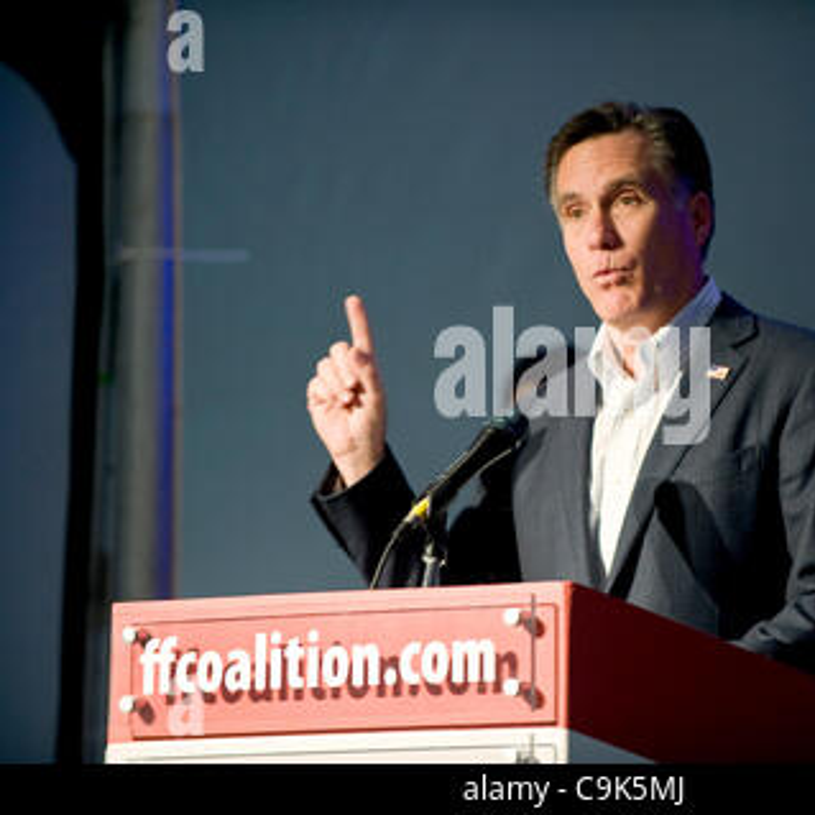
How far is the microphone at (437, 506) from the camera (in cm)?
408.2
